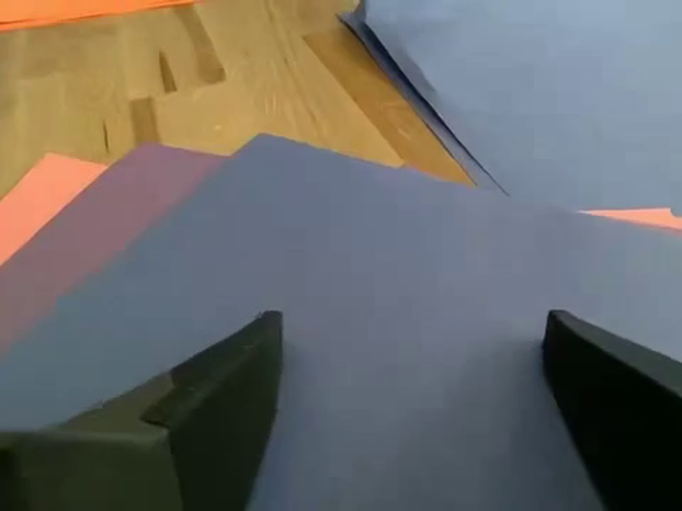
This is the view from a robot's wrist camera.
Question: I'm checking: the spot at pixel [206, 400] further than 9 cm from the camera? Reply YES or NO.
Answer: NO

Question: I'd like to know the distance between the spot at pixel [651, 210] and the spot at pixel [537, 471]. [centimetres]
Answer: 8.5 cm

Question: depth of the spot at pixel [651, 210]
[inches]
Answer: 4.9 in

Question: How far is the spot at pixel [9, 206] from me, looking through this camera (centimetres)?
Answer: 13.1 cm

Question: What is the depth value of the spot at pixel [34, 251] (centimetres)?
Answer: 12.0 cm

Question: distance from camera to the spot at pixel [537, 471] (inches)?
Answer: 3.3 in

